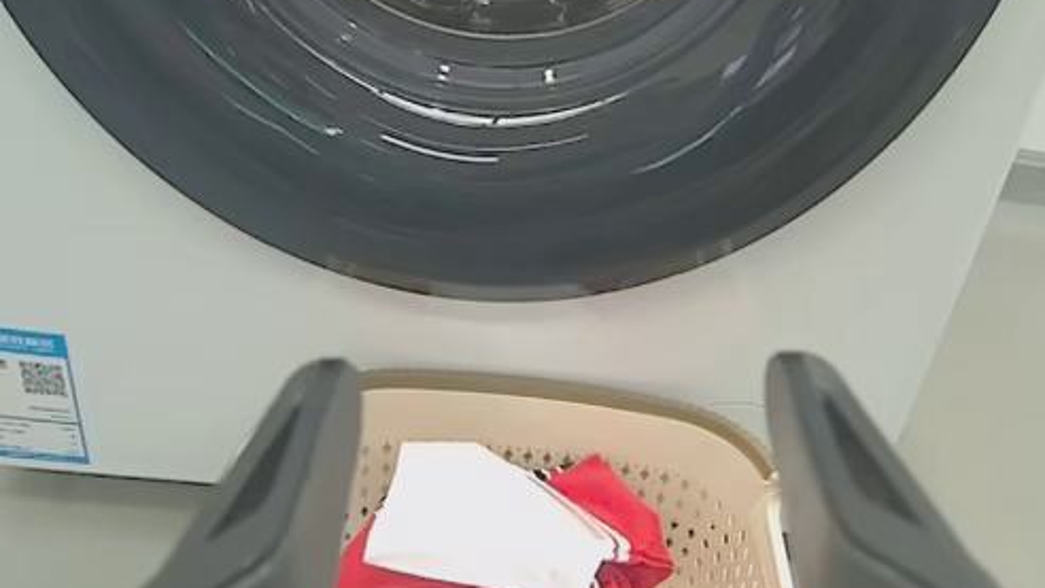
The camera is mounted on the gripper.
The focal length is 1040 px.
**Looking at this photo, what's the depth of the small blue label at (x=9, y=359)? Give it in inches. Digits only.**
24.0

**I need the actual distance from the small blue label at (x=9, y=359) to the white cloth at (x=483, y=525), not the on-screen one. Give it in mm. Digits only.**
306

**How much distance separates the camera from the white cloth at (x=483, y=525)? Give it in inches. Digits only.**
21.1

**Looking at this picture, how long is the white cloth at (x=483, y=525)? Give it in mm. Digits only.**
126

